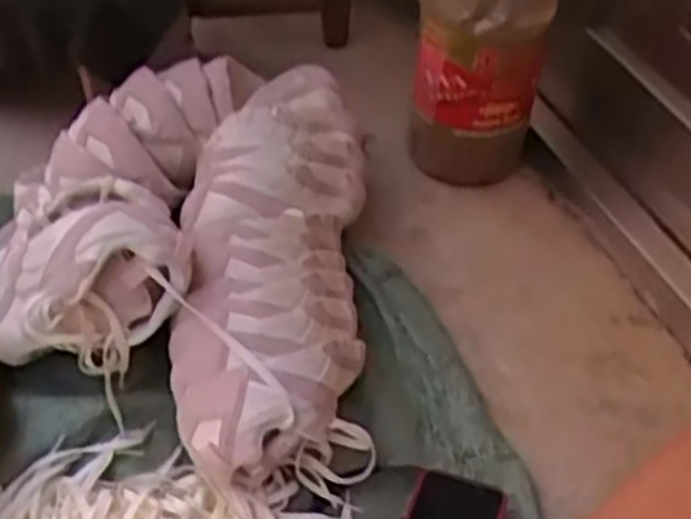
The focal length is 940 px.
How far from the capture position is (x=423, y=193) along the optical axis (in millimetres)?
1221

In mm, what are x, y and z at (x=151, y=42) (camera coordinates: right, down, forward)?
(-211, -236, 1027)

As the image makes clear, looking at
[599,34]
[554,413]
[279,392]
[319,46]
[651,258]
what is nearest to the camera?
[279,392]

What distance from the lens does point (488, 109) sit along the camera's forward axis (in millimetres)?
1166

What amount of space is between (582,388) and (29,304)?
59.9cm

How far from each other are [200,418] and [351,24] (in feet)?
2.544

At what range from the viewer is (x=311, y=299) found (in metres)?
0.915

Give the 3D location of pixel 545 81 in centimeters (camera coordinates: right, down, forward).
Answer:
(29.1, -26.0, 136.1)

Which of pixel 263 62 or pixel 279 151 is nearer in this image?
pixel 279 151

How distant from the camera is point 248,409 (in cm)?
80.1

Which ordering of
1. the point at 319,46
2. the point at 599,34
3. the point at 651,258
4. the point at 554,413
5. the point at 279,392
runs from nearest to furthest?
the point at 279,392
the point at 554,413
the point at 651,258
the point at 599,34
the point at 319,46

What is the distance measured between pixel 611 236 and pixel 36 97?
73.7 cm

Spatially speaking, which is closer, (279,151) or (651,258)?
(279,151)

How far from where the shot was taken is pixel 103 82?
107.9 cm

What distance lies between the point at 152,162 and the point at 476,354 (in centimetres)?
41.4

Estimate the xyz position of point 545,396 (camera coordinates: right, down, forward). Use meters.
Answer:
(0.218, 0.150, 1.019)

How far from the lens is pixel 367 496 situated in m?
0.876

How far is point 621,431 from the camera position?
40.10 inches

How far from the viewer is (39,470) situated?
863 mm

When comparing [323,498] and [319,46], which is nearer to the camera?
[323,498]

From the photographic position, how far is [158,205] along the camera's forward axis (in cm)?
87.8

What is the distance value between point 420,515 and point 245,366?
0.212 m

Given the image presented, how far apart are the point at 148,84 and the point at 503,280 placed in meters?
0.471
